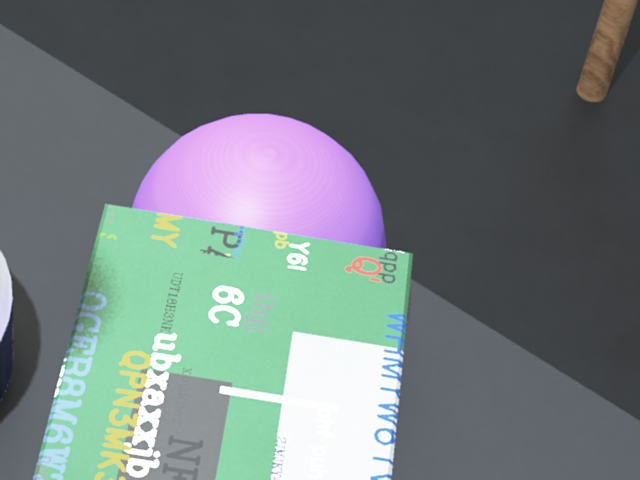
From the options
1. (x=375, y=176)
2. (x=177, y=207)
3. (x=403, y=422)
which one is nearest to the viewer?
(x=177, y=207)

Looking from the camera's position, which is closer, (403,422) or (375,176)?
(403,422)

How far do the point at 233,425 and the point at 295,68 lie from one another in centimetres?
130.0

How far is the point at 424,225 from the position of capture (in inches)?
58.41

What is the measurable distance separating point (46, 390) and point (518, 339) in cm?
94.5

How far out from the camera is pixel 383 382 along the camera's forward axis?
0.318 metres

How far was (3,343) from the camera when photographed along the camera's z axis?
0.475 meters

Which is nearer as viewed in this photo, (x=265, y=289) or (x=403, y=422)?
(x=265, y=289)

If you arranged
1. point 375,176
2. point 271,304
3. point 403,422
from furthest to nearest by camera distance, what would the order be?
1. point 375,176
2. point 403,422
3. point 271,304

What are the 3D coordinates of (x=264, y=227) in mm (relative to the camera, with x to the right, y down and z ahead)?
(-15, -3, 461)

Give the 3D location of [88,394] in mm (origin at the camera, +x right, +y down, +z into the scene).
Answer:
(-41, 27, 308)

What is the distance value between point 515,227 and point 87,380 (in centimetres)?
120.4

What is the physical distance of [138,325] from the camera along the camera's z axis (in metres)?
0.320

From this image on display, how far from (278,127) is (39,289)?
0.097 meters

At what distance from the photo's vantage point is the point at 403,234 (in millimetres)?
1474

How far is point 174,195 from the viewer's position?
0.470 m

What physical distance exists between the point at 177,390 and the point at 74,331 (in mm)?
23

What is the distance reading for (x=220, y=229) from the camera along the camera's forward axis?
33.8 cm

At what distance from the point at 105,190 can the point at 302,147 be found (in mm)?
102

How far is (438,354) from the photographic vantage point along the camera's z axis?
52.6 cm

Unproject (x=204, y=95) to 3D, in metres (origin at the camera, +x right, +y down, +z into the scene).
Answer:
(-0.103, -0.129, 1.556)

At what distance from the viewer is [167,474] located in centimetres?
29.9
